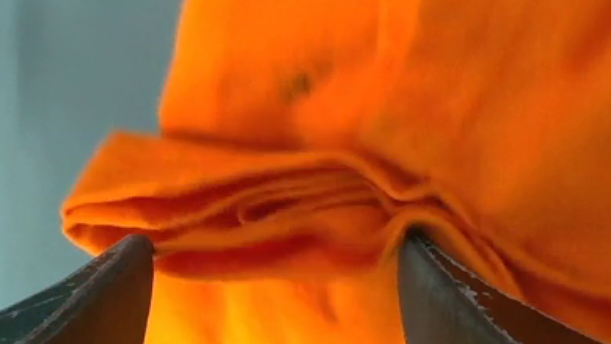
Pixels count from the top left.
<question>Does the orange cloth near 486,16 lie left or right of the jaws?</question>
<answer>Right.</answer>
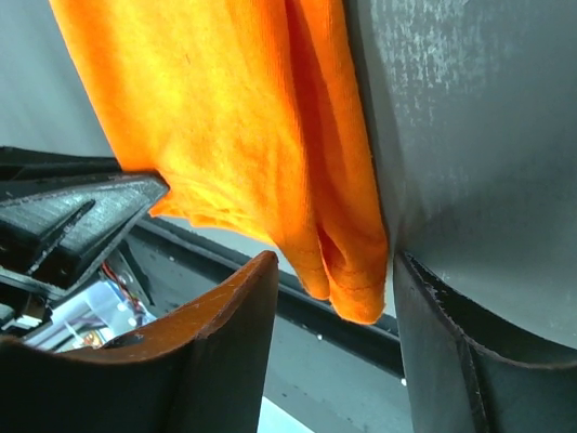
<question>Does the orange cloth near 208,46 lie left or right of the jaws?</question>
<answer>Left.</answer>
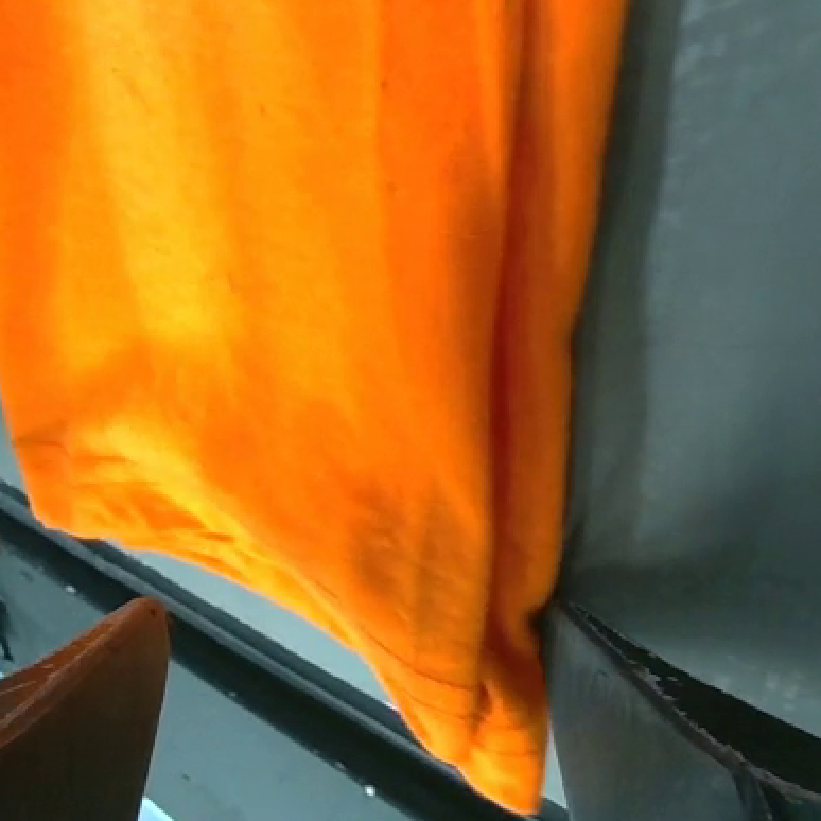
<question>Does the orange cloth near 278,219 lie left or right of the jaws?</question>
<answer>Left.</answer>
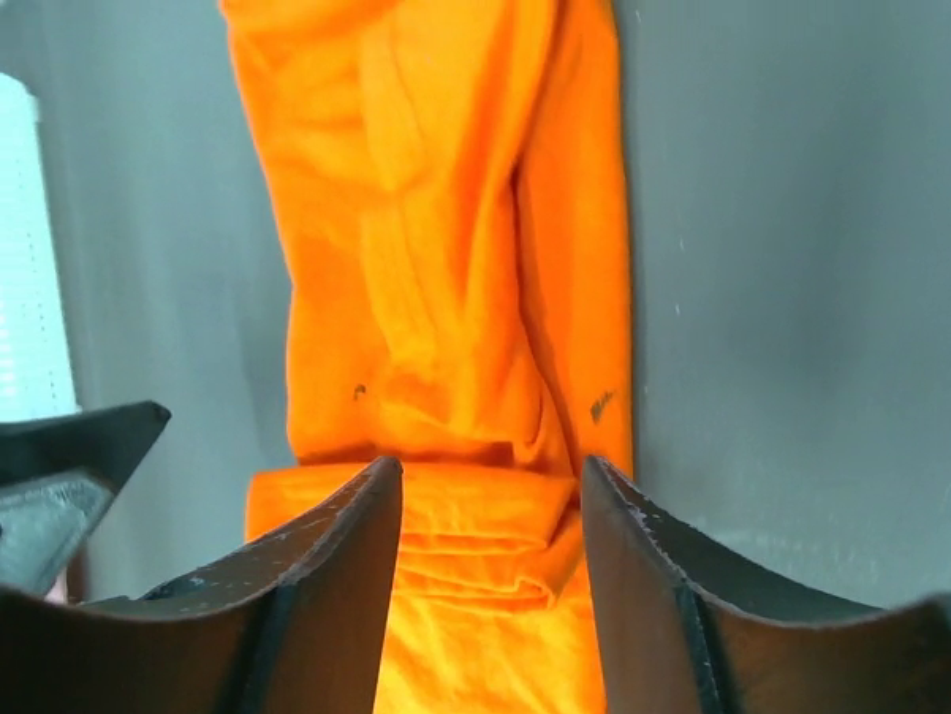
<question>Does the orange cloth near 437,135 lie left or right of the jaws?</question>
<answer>Left.</answer>
